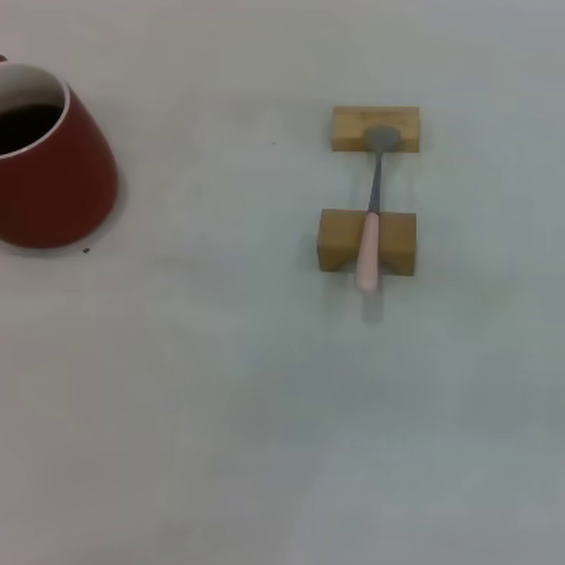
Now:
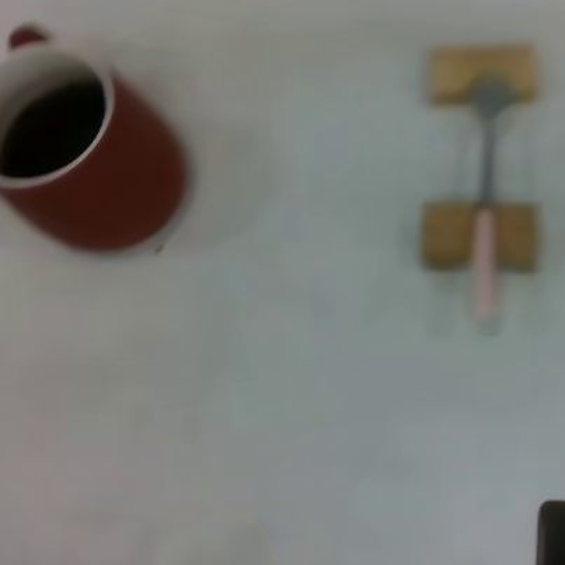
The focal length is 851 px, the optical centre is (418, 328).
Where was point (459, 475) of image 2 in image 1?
[345, 429]
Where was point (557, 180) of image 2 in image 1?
[433, 207]
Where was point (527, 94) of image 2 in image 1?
[414, 143]
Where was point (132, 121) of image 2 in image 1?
[80, 129]
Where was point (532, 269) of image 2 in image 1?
[412, 273]
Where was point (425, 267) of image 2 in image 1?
[319, 269]
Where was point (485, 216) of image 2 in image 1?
[373, 216]
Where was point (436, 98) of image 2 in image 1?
[336, 143]
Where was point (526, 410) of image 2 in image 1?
[405, 377]
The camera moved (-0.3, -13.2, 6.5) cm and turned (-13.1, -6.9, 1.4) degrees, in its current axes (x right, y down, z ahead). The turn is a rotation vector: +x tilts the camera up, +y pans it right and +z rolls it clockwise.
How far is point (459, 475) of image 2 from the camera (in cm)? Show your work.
Match in image 1: (345, 429)
Lens distortion: small
Without the rotation = (345, 429) rotated by (13.1, 6.9, -1.4) degrees = (448, 234)
Disparity in y = 234 - 475 = -241 px
Pixels from centre = 234 - 328 = -94 px
Depth = (focal length * move down - pixels from centre * move ahead) / disparity = (851 * (-13.2) - (-94) * 6.5) / (-241) = (-11233.2 - (-611)) / (-241) = -10622.2 / (-241) = 44.1 cm
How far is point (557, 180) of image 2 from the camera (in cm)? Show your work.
Match in image 1: (433, 207)
Lens distortion: small
Without the rotation = (433, 207) rotated by (13.1, 6.9, -1.4) degrees = (535, -6)
Disparity in y = -6 - 180 = -186 px
Pixels from centre = -6 - 328 = -334 px
Depth = (focal length * move down - pixels from centre * move ahead) / disparity = (851 * (-13.2) - (-334) * 6.5) / (-186) = (-11233.2 - (-2171)) / (-186) = -9062.2 / (-186) = 48.7 cm
